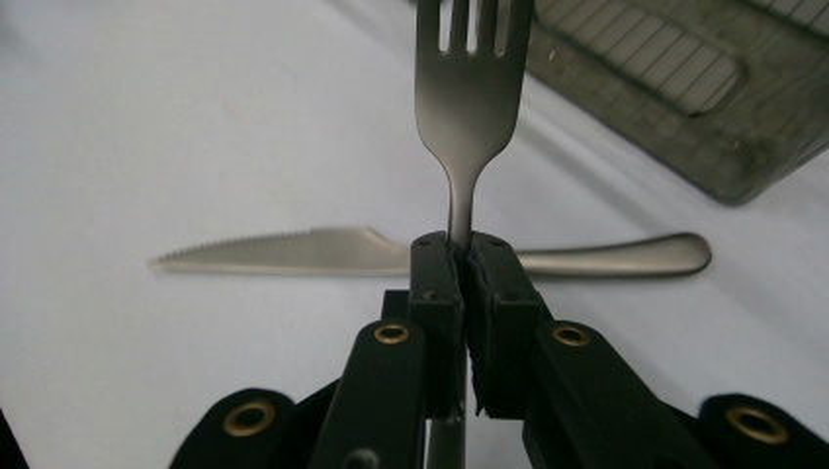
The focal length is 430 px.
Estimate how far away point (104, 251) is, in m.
0.196
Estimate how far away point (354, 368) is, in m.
0.062
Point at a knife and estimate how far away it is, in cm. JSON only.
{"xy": [327, 251], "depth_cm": 18.4}
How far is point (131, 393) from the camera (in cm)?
17.0
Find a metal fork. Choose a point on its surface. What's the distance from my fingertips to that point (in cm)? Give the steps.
Where the fingertips would meet: pixel (447, 259), depth ~ 11.2 cm
Metal fork: pixel (468, 81), depth ~ 9.1 cm
Ahead = object depth - fingertip depth = 9.1 - 11.2 = -2.1 cm
Right of the fingertips ~ 0.3 cm
Down from the fingertips ~ -3.9 cm
Straight-line distance = sqrt(ahead**2 + right**2 + down**2) = sqrt((-2.1)**2 + 0.3**2 + (-3.9)**2) = 4.4 cm
